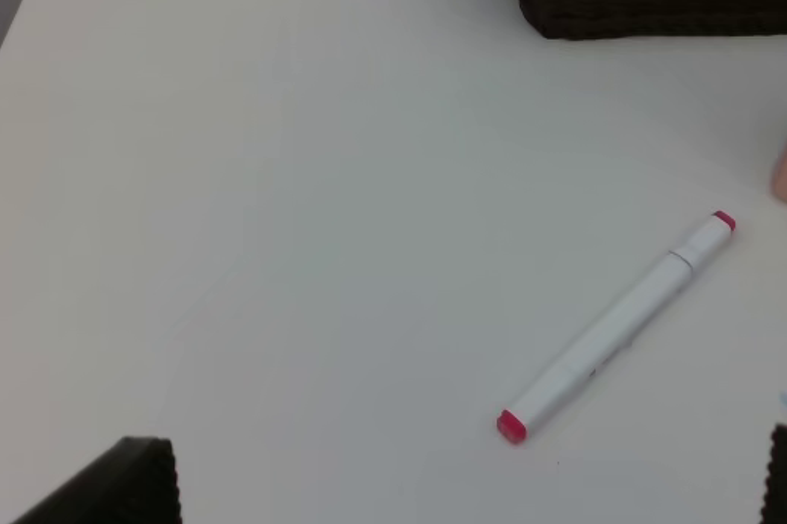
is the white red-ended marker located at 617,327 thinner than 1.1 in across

yes

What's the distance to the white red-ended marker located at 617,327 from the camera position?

about 15.1 in

